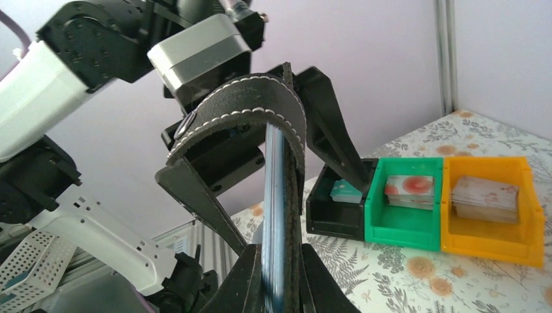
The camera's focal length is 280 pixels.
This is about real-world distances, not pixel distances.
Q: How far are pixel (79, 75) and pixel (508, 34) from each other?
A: 73.3 cm
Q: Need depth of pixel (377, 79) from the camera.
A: 71.9 cm
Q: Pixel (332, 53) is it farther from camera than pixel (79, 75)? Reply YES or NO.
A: YES
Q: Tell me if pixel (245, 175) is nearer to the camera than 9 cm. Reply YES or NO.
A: NO
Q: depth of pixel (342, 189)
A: 64.6 cm
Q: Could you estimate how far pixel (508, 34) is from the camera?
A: 55.7 cm
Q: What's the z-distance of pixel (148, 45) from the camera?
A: 21.9 cm
